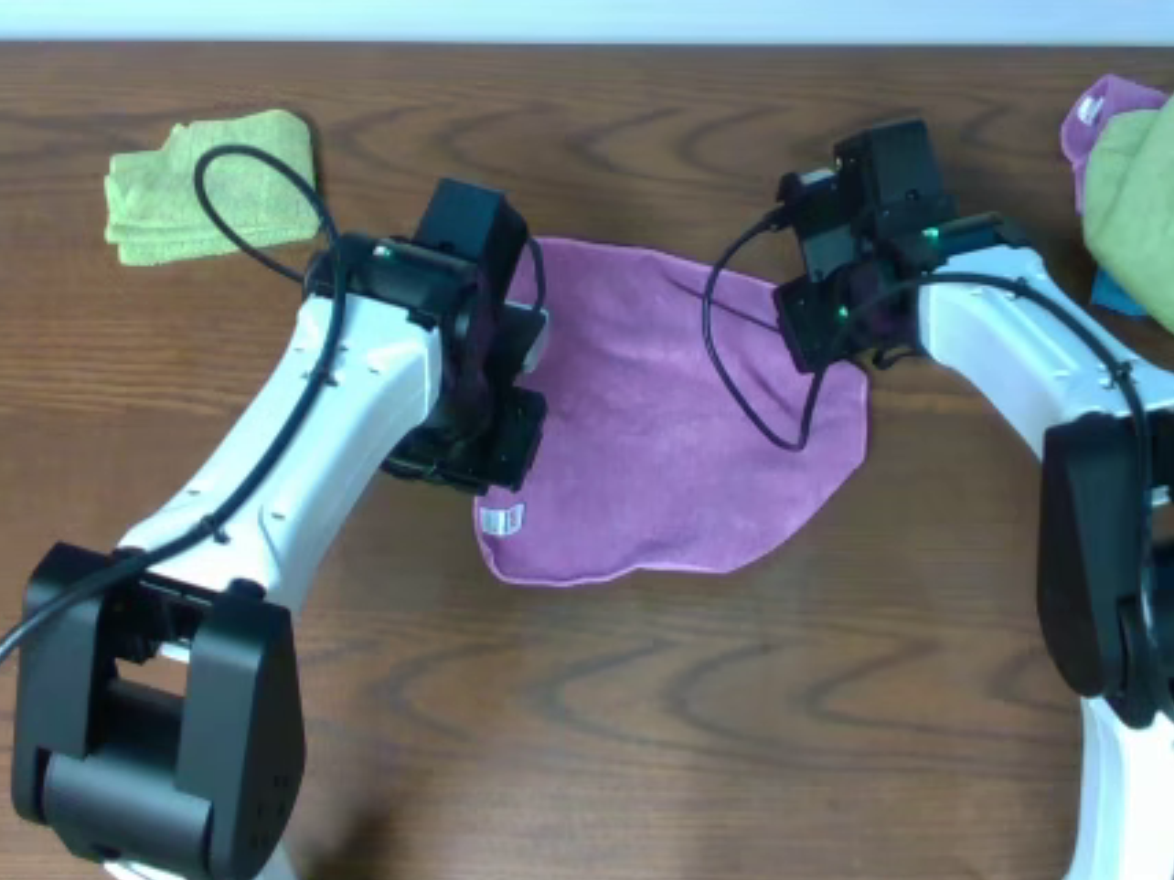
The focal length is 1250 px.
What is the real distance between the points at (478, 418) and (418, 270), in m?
0.140
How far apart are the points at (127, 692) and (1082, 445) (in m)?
0.399
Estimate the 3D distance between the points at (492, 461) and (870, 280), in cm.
24.9
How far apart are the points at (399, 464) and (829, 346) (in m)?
0.311
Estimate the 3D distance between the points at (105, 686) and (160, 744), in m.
0.040
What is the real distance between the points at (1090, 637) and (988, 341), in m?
0.170
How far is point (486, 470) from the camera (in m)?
0.757
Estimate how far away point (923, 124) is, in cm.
75.6
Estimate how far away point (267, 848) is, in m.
0.502
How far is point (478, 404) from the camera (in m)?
0.711
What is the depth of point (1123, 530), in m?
0.523
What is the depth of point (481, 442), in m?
0.746
